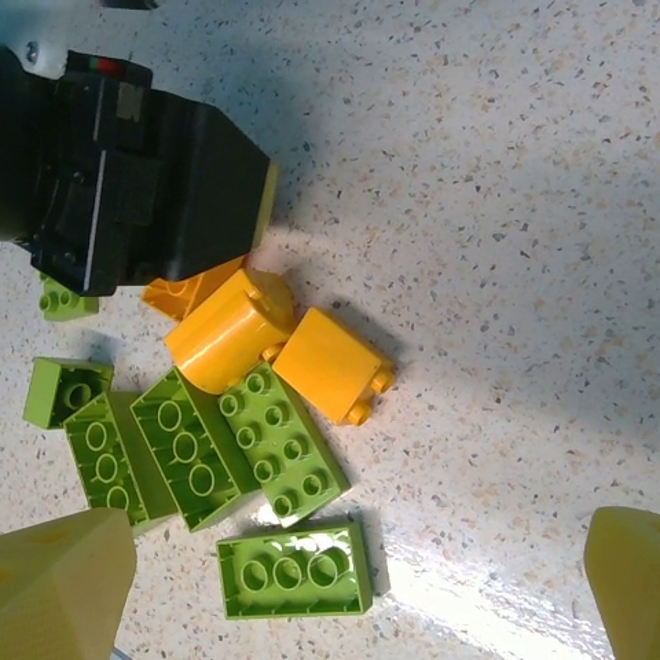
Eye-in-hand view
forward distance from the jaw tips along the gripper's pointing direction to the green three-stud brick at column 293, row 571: 8 cm
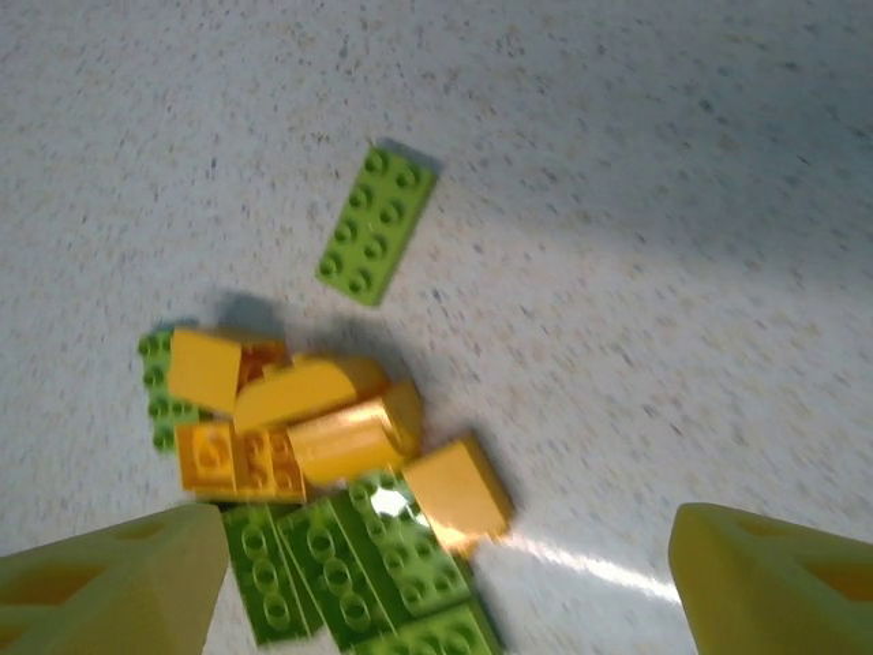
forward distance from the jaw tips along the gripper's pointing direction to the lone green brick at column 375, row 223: 16 cm
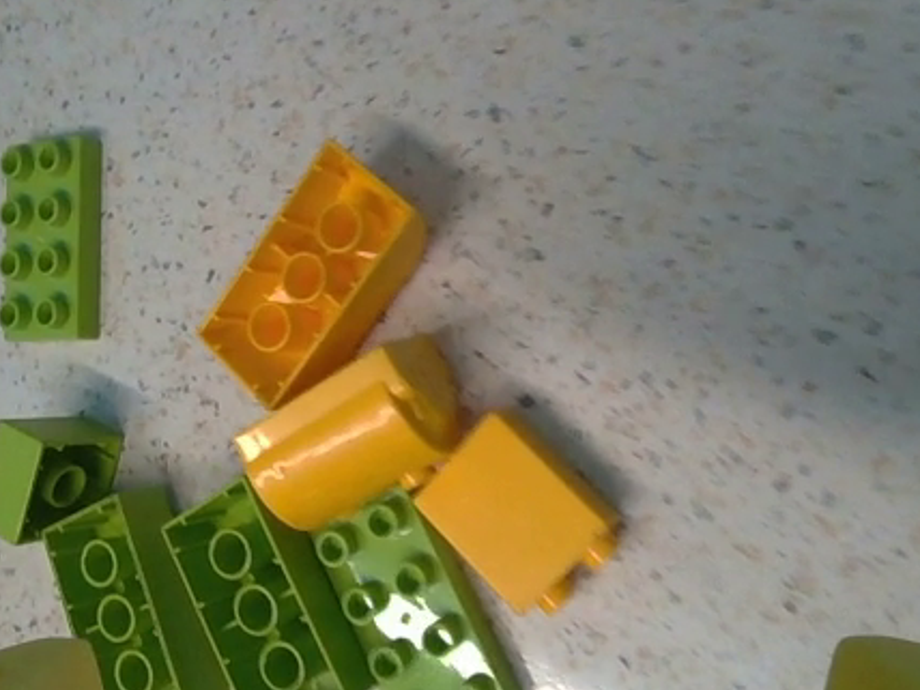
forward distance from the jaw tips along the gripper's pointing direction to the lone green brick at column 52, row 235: 18 cm
